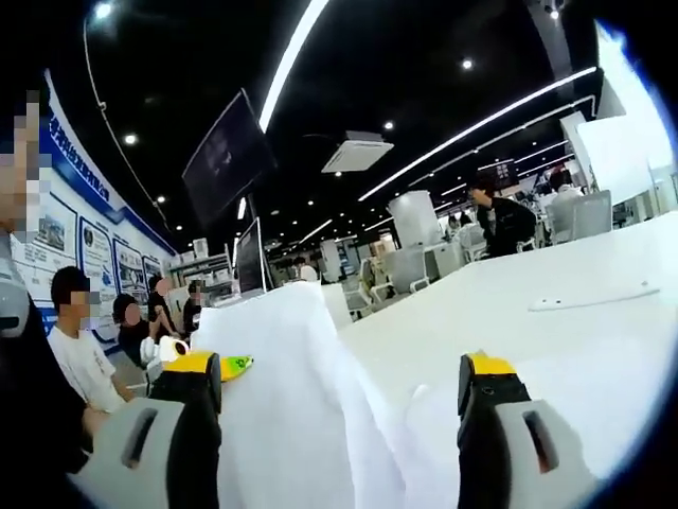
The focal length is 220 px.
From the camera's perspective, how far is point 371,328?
21.22 inches

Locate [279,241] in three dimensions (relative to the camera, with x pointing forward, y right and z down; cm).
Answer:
(494.7, -136.6, -37.9)

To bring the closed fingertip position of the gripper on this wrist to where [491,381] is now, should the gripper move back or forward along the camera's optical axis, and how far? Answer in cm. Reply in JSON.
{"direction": "back", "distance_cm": 6.4}

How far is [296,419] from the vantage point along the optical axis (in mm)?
153

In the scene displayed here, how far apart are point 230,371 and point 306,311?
122mm

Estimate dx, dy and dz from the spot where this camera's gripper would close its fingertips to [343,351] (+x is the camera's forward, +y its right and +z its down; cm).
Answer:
(9.4, -0.7, 4.3)

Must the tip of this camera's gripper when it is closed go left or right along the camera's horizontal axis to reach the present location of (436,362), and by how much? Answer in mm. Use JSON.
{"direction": "right", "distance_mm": 127}

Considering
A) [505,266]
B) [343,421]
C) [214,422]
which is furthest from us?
[505,266]

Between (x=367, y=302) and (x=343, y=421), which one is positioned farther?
(x=367, y=302)

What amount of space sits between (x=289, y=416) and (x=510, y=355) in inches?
10.36

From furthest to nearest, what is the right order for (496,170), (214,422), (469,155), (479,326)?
(469,155) > (496,170) > (479,326) > (214,422)

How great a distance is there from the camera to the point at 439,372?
244 millimetres

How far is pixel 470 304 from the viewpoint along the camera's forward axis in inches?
17.19

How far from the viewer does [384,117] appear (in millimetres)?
2836

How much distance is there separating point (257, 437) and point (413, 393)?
17.9 centimetres

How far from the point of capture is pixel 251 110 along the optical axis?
23.01 inches

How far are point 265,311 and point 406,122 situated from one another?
3.75 m

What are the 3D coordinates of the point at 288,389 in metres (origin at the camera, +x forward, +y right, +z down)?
(0.183, -0.048, 0.125)

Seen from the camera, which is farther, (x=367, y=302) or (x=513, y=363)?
(x=367, y=302)

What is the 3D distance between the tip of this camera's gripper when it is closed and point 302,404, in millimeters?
94

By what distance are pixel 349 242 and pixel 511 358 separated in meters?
4.90

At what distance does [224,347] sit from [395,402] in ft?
0.76

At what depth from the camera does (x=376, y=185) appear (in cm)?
477.3

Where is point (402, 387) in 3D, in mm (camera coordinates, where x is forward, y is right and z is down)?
(242, 80, 165)

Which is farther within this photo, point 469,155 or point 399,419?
point 469,155

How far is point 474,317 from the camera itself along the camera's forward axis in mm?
365

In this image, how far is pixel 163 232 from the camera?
3725 millimetres
